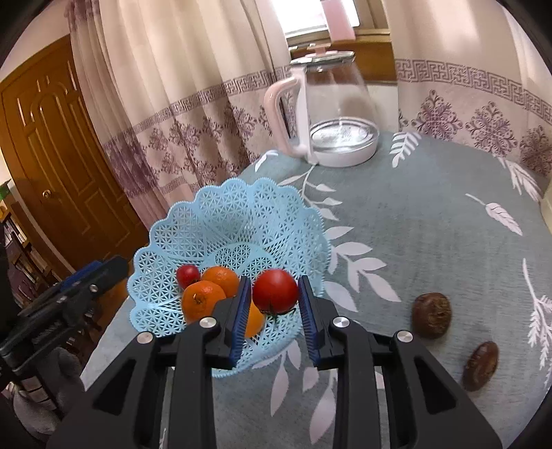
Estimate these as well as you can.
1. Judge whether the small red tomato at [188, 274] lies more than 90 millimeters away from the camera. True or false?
True
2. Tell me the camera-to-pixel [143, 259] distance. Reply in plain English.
About 218 millimeters from the camera.
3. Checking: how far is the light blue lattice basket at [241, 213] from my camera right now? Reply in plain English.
The light blue lattice basket at [241, 213] sits about 266 millimeters away.
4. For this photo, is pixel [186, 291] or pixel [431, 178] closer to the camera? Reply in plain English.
Going with pixel [186, 291].
